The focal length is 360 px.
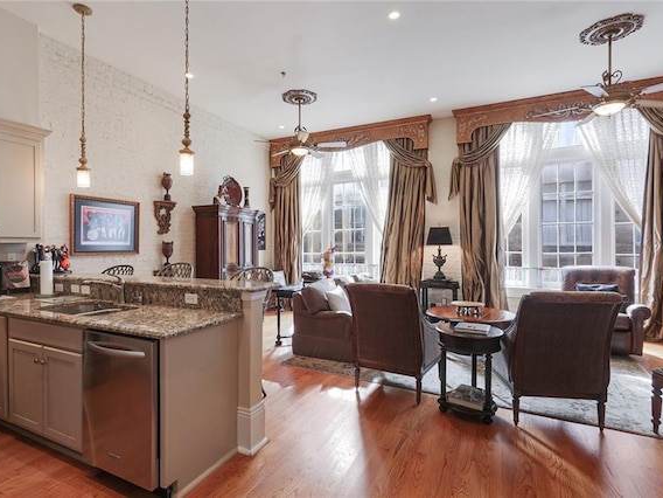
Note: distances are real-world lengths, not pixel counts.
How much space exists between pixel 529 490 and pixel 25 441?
3272mm

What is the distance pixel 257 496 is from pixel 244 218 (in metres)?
4.67

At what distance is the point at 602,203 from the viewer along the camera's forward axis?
5519 mm

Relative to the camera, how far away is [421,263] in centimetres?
621

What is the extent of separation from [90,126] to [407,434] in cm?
461

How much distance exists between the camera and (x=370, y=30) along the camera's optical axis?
372cm

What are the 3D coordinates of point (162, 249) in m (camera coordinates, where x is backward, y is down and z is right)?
(-5.06, 0.01, -2.41)

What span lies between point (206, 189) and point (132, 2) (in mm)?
3007

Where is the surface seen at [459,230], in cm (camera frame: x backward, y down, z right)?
(-602, -30, 211)

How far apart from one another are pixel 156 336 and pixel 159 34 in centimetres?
341

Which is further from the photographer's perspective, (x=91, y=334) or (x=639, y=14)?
(x=639, y=14)

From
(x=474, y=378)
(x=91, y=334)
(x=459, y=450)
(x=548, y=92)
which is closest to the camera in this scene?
(x=91, y=334)

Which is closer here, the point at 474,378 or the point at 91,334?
the point at 91,334

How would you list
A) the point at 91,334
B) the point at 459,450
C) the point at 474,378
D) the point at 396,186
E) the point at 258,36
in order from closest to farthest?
the point at 91,334
the point at 459,450
the point at 474,378
the point at 258,36
the point at 396,186

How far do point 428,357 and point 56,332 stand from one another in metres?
2.80

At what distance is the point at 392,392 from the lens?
3.33 m

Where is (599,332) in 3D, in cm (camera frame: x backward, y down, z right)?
(-257, 58, 186)

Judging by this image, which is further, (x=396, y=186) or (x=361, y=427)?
(x=396, y=186)

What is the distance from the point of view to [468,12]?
11.3 feet

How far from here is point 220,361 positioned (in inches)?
86.7

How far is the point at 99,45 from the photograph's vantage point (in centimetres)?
388

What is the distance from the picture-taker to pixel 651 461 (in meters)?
2.33

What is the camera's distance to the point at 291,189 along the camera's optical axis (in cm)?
737
